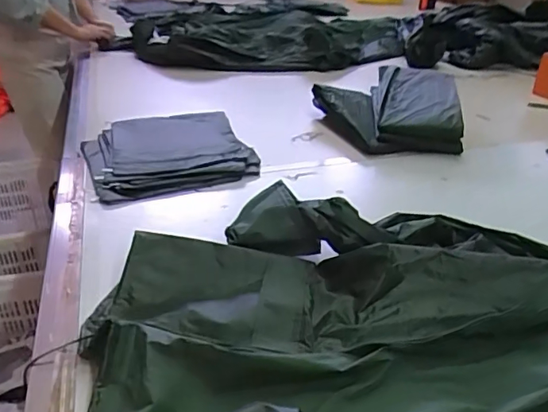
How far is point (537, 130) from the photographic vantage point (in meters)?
1.295

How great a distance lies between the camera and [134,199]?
0.894 metres

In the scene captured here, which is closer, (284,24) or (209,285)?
(209,285)

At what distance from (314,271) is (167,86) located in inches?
41.82

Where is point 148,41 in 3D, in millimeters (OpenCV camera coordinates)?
(-434, -570, 1772)

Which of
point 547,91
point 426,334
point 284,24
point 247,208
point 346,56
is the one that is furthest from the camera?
point 284,24

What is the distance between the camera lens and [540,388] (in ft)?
1.741

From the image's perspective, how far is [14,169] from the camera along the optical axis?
1888mm

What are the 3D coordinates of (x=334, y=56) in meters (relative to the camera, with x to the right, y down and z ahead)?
(0.202, -0.495, 1.697)

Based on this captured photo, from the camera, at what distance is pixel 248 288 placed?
2.208 ft

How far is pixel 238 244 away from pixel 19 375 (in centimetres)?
88.4

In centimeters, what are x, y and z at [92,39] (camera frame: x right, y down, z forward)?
(-60.7, -55.7, 170.7)

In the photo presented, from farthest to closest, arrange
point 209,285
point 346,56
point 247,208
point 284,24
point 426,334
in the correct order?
point 284,24 > point 346,56 > point 247,208 > point 209,285 > point 426,334

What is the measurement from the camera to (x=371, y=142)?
3.641 feet

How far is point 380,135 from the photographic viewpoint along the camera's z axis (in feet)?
3.664

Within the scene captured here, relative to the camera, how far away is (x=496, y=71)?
174.2cm

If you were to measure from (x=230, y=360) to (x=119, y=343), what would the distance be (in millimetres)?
120

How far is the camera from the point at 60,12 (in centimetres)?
158.2

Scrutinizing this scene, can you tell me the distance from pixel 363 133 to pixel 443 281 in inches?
21.34

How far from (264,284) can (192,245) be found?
11.4 cm

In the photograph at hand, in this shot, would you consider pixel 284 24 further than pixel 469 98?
Yes

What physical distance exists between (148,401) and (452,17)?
7.071 feet

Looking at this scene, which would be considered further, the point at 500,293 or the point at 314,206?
the point at 314,206
